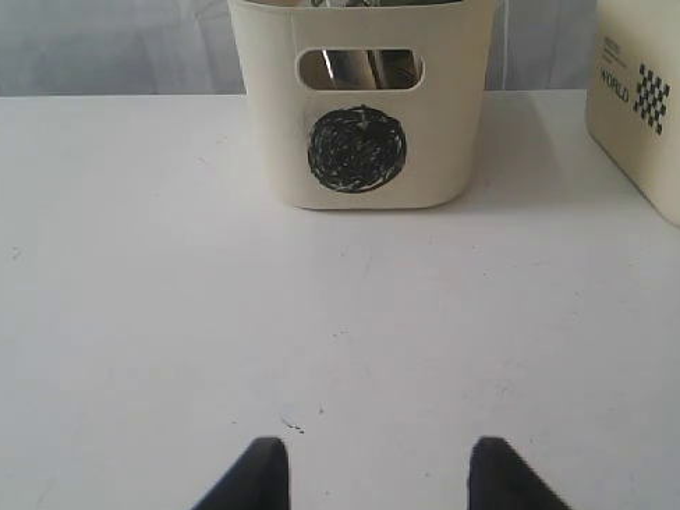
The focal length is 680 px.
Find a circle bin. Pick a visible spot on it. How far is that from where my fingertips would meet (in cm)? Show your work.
Where the fingertips would meet: at (380, 486), depth ≈ 12.0 cm
Circle bin: at (342, 149), depth ≈ 45.8 cm
Ahead = object depth − fingertip depth = 45.8 − 12.0 = 33.8 cm
Right of the fingertips ≈ -2.1 cm
Down from the fingertips ≈ -13.5 cm
Straight-line distance = √(ahead² + right² + down²) = √(33.8² + (-2.1)² + (-13.5)²) = 36.5 cm
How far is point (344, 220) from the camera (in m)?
0.493
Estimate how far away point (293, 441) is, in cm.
32.5
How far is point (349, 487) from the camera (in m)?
0.303
